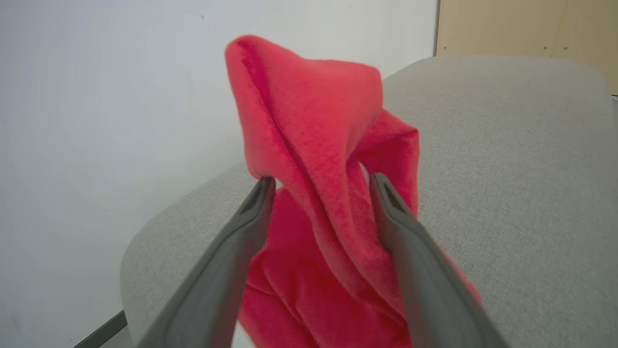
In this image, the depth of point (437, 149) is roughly 0.29 meters.
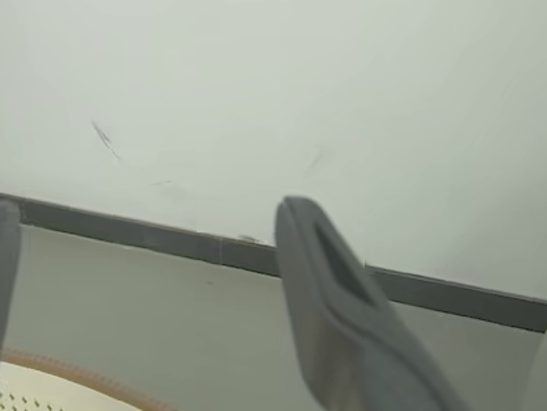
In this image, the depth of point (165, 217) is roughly 0.83 meters.
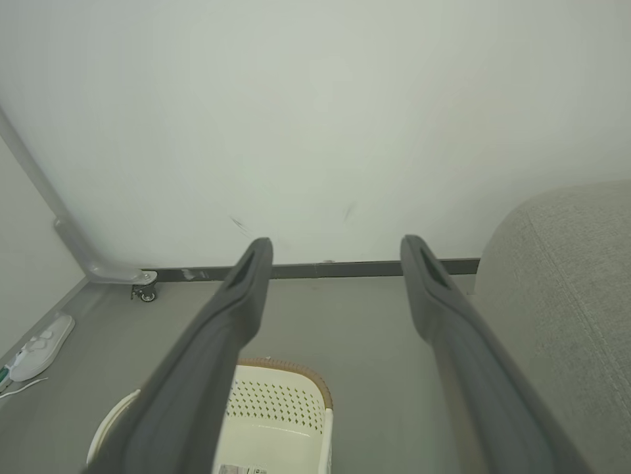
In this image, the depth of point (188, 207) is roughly 0.74 meters.
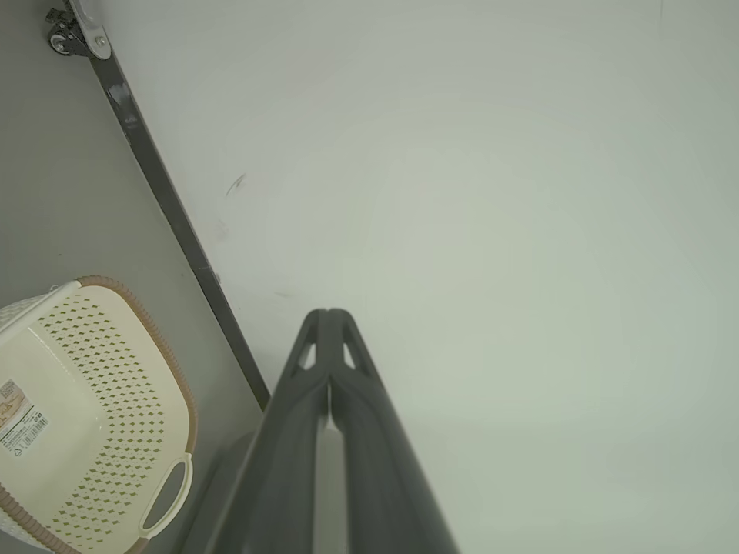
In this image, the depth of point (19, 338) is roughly 0.41 meters.
